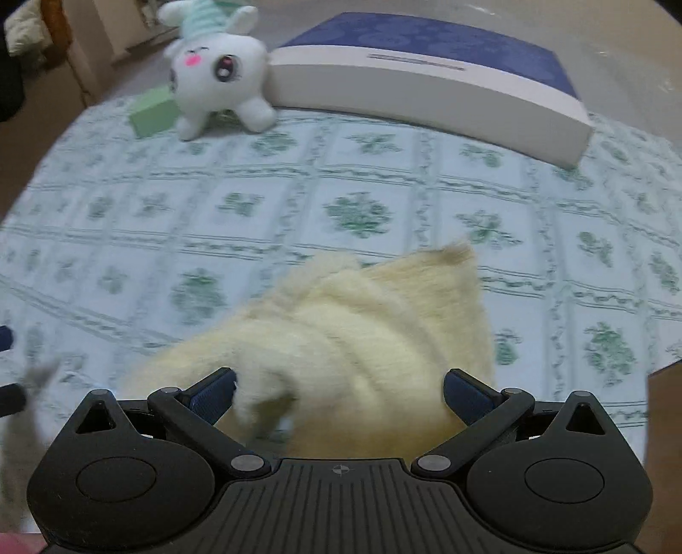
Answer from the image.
i need the depth for the yellow towel at pixel x=362, y=324
Options: 6.7 cm | 14.7 cm
=> 14.7 cm
What distance separates point x=438, y=162 from the camera?
Options: 37.7 cm | 24.8 cm | 57.4 cm | 87.4 cm
=> 24.8 cm
What's the camera depth reading for point x=448, y=310?
Options: 100.4 cm | 53.7 cm | 28.8 cm | 15.4 cm
=> 15.4 cm
How far does the camera sit from point x=463, y=99?
Options: 11.1 cm | 104.2 cm | 49.4 cm | 23.4 cm
=> 23.4 cm
In the actual world, the yellow towel at pixel x=362, y=324 is how far from point x=231, y=383?
Options: 3.2 cm | 6.5 cm | 1.6 cm | 13.2 cm
=> 6.5 cm
How far away does point x=387, y=96 sit from the point where this was shot?
Options: 26.2 cm | 13.7 cm | 7.1 cm
=> 26.2 cm
Which is farther from the spot the photo was taken from, point x=231, y=383 or point x=286, y=304?
Options: point x=286, y=304 | point x=231, y=383
=> point x=286, y=304
Point x=502, y=111: less than 14 cm from camera?
Options: Yes | No
=> No
